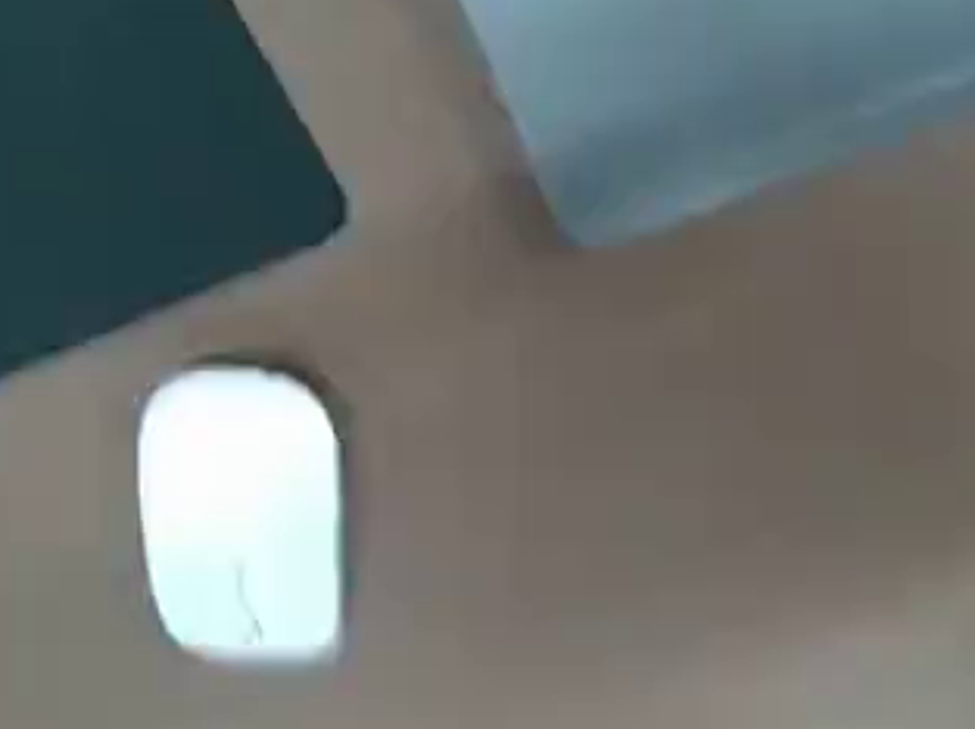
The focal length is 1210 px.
- breadth of the mouse at column 244, row 515: 2.5 inches
- the mouse at column 244, row 515 depth estimate: 14.5 inches
